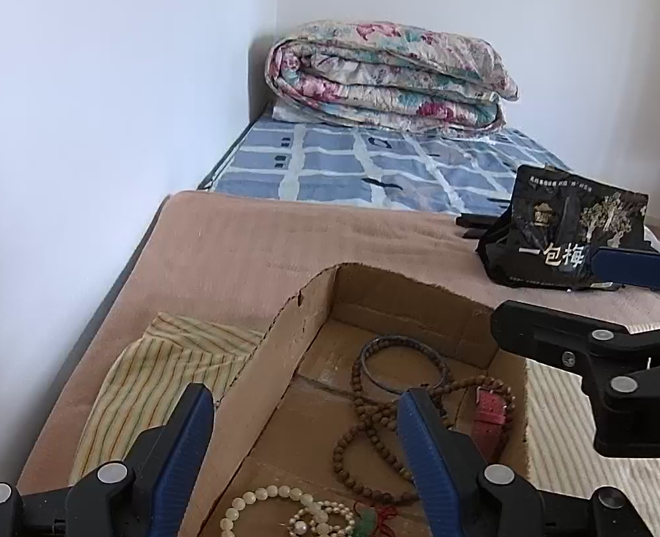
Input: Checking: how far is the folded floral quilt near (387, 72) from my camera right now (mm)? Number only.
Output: 1059
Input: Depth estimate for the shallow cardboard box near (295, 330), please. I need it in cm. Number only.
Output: 30.2
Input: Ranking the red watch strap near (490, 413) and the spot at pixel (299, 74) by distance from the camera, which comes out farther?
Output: spot at pixel (299, 74)
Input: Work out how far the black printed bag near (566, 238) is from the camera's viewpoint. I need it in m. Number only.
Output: 0.449
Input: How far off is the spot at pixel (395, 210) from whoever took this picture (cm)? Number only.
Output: 60.4
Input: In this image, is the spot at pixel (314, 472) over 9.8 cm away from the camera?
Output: Yes
